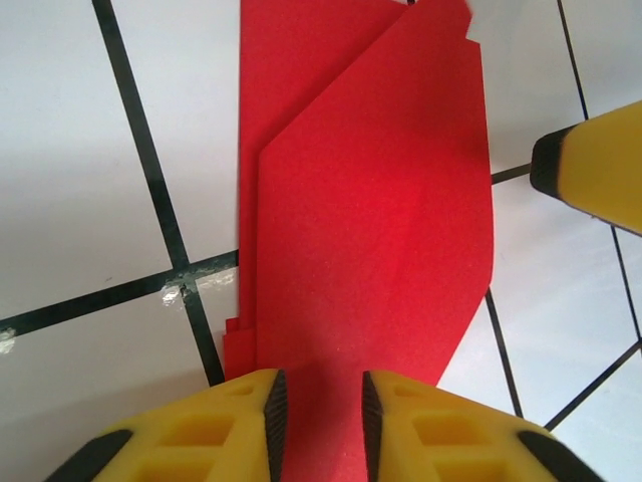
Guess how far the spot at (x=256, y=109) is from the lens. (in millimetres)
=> 105 millimetres.
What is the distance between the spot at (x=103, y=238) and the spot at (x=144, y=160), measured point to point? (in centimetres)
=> 2.0 centimetres.
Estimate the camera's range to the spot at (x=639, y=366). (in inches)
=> 7.6 inches.
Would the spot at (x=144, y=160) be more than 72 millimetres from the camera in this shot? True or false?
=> True.
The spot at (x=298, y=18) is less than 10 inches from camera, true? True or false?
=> True.
